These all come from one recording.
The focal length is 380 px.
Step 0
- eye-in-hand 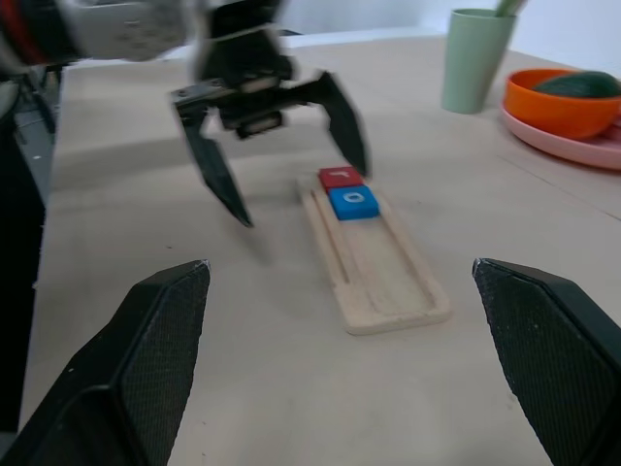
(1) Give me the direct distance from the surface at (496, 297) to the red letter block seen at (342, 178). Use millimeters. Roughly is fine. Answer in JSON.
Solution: {"estimate_mm": 222}
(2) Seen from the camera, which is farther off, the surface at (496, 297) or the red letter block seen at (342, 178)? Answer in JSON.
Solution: {"estimate": "red letter block seen at (342, 178)"}
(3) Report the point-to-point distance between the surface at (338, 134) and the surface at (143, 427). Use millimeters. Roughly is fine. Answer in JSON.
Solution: {"estimate_mm": 206}
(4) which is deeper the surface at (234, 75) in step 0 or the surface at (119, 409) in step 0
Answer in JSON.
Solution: {"estimate": "surface at (234, 75) in step 0"}
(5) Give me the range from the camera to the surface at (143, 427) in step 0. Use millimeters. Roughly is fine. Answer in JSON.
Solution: {"estimate_mm": 62}
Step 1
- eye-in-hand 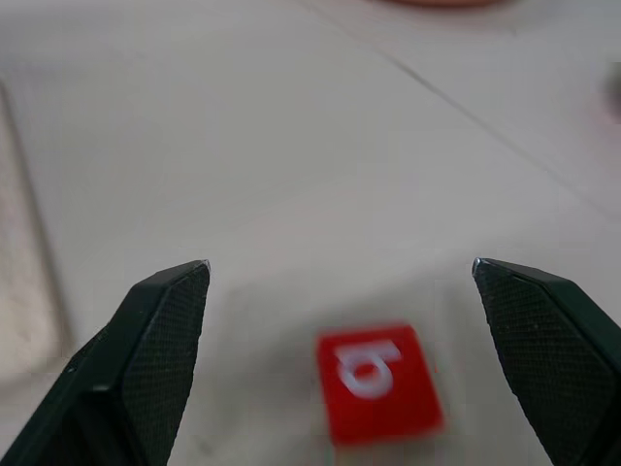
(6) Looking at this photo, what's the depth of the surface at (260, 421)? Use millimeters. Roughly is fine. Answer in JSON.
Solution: {"estimate_mm": 98}
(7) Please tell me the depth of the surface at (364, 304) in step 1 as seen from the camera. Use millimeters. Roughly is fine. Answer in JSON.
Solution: {"estimate_mm": 122}
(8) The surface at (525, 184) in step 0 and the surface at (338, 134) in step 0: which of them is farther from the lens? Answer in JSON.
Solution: {"estimate": "surface at (525, 184) in step 0"}
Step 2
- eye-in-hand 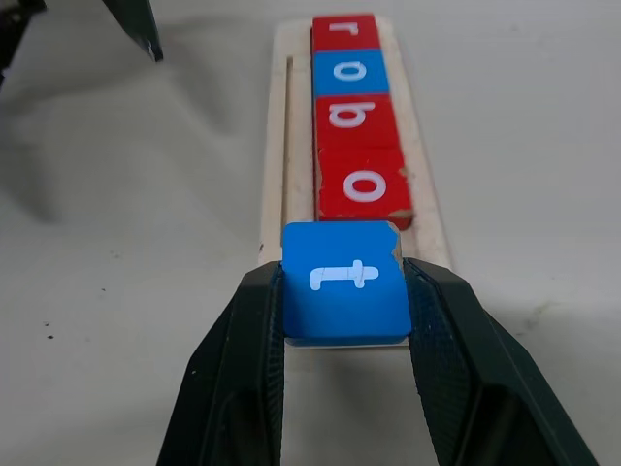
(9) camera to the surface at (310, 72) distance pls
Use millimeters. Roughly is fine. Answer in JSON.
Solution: {"estimate_mm": 176}
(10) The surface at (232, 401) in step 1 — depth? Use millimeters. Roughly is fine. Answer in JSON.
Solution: {"estimate_mm": 99}
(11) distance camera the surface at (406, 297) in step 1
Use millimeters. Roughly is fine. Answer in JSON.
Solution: {"estimate_mm": 123}
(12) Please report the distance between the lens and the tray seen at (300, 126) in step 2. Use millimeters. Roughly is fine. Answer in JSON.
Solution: {"estimate_mm": 157}
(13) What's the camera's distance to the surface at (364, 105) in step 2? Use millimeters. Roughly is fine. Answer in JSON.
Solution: {"estimate_mm": 153}
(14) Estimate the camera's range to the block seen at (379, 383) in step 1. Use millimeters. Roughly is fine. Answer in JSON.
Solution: {"estimate_mm": 103}
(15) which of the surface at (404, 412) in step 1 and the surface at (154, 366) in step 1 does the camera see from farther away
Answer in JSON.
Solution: {"estimate": "surface at (404, 412) in step 1"}
